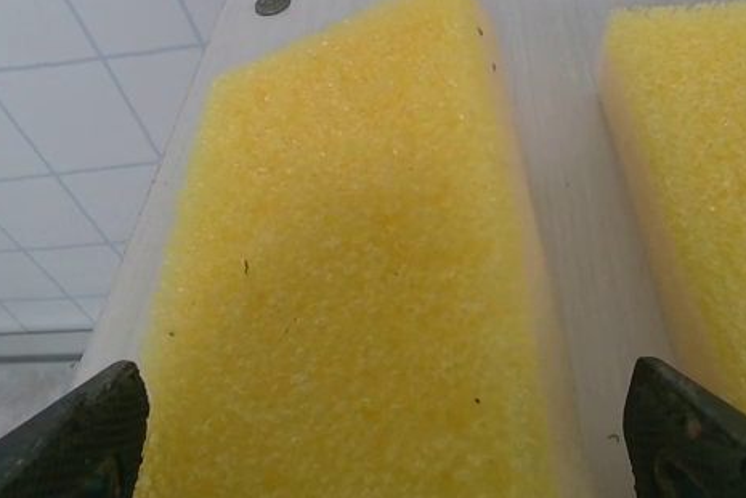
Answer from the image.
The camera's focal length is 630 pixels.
to point at the corner screw @ 273,2 how must the gripper move in left right and up down Answer: 3.8cm to the left, 2.9cm up
Say how far the tool tip is from the yellow sponge @ 352,309. Answer: 2.1cm
